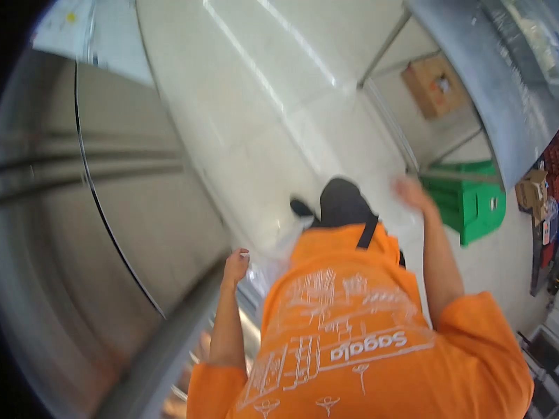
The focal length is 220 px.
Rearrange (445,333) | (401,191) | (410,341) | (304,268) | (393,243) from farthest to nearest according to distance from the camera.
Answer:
(401,191) > (393,243) > (304,268) > (445,333) > (410,341)

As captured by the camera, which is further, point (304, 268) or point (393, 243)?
point (393, 243)

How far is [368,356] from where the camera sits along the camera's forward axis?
156 millimetres

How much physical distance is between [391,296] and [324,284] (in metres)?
0.106

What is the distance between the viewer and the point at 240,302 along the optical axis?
3.964ft

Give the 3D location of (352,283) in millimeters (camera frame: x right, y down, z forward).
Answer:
(104, 108, 286)

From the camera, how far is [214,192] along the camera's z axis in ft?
4.562

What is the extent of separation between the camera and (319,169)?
1248 millimetres

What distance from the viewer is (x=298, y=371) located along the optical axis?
176mm

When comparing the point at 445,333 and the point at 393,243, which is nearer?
the point at 445,333

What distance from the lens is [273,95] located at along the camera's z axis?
125.4 centimetres

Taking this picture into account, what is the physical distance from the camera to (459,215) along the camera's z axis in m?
0.741

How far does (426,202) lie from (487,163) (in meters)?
0.705

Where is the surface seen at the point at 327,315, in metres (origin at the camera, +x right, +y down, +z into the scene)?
(0.057, 0.136, 0.245)

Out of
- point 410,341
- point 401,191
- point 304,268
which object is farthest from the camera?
point 401,191

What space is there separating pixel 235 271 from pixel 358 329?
0.438m

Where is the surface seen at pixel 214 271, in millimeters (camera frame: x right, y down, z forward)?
(-325, 298, 986)

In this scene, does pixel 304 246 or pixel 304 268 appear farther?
pixel 304 246

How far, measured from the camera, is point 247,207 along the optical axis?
136.6cm

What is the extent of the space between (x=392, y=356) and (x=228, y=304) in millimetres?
428

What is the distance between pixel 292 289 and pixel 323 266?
0.069 m

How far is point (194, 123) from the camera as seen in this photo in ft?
4.503

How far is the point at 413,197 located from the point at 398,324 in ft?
1.262
